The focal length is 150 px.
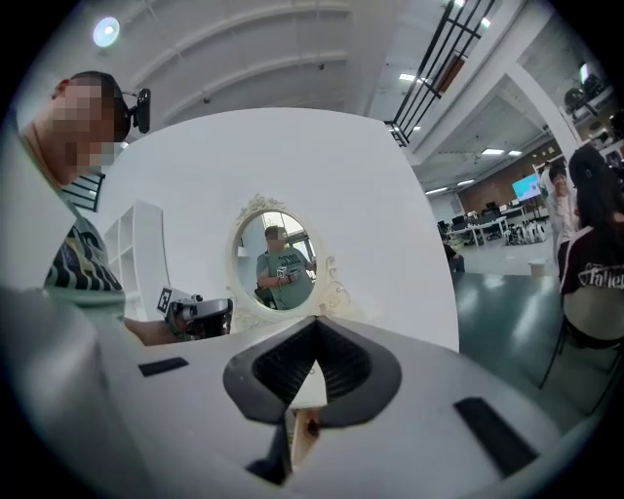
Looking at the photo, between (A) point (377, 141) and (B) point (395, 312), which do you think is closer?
(B) point (395, 312)

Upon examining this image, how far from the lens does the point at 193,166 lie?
88.0 centimetres

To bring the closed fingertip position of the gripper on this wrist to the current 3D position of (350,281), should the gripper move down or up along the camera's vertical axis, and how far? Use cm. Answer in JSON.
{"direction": "down", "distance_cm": 13.5}

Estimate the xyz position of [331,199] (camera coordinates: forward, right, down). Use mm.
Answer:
(800, 96, -258)

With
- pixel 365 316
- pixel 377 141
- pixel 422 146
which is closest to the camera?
pixel 365 316

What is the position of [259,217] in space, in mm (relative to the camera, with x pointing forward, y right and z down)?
(829, -323, -162)

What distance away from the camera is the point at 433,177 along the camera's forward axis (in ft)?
10.705

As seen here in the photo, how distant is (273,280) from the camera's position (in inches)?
31.64

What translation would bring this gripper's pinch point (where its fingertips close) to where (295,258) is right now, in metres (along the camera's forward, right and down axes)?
(0.696, -0.097, 0.021)

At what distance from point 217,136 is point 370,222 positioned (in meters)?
1.328

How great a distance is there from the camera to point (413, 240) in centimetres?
78.5

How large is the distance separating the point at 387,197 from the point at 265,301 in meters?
0.945

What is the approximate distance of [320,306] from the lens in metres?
0.741

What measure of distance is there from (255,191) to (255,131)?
53.7 cm

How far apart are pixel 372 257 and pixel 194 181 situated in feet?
4.346

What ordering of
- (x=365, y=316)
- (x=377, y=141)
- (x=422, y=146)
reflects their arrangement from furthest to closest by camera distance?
(x=422, y=146), (x=377, y=141), (x=365, y=316)

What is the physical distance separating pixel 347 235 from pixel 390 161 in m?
0.619

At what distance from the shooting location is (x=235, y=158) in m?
0.855

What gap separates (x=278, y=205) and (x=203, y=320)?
2.223ft

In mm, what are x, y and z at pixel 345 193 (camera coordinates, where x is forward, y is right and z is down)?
(806, 176, -296)

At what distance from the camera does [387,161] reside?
85.2 centimetres

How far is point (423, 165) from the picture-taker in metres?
2.488

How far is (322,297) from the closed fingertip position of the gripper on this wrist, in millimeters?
680

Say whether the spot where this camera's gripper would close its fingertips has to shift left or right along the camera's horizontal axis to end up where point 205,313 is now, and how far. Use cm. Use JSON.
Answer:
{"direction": "left", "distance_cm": 18.5}

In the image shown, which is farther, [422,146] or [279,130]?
[422,146]

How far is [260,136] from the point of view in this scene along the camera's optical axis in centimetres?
87.3
